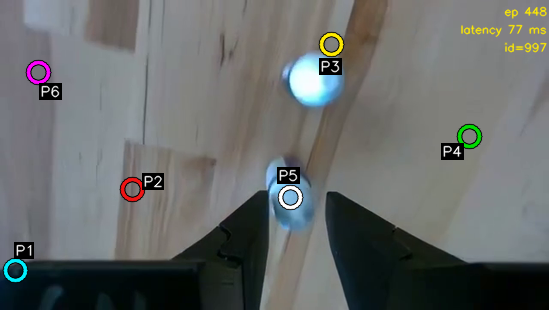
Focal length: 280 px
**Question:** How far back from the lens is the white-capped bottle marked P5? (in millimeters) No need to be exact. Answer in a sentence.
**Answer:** The z-distance from the camera to the white-capped bottle marked P5 is 109 millimetres.

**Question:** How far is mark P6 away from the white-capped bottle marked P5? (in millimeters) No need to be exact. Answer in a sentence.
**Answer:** The white-capped bottle marked P5 lies at a distance from mark P6 of about 123 millimetres.

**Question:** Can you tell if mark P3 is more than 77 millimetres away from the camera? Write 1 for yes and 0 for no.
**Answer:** 1

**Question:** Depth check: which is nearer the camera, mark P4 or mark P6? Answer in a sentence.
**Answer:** Checking mark P4 against mark P6, the one with less depth is mark P6.

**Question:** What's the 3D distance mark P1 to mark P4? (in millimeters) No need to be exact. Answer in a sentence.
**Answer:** The direct distance between mark P1 and mark P4 works out to 172 millimetres.

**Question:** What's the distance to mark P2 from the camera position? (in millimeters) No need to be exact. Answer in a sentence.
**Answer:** In this image, the depth of mark P2 is roughly 140 millimetres.

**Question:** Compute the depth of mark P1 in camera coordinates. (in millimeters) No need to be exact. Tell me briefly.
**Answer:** Measured from the camera, mark P1 is 33 millimetres away.

